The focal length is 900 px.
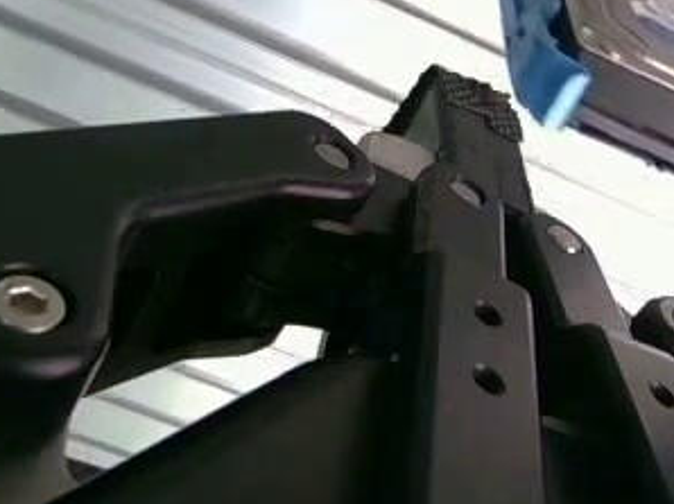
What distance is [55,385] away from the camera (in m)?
0.070

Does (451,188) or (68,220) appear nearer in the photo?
(68,220)

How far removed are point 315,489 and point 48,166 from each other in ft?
0.130

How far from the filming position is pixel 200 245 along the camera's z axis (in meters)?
0.099

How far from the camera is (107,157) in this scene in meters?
0.092

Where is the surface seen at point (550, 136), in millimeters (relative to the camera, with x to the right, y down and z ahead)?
(94, -51, 387)

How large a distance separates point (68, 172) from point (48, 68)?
12.91 inches

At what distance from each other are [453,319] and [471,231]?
23mm

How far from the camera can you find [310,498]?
0.242 feet

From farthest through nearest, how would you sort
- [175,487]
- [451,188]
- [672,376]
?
[451,188] → [672,376] → [175,487]

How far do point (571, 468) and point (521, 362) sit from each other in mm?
11

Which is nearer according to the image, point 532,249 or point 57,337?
point 57,337

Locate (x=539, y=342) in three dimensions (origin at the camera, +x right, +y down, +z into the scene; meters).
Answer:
(0.025, 0.011, 0.110)

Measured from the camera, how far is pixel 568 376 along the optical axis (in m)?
0.102

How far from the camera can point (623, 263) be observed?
42.5cm

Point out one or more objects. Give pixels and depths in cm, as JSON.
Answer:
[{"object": "disk", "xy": [650, 12], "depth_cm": 23.7}]

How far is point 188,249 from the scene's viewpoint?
0.320 ft

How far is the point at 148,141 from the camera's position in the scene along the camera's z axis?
3.84 inches
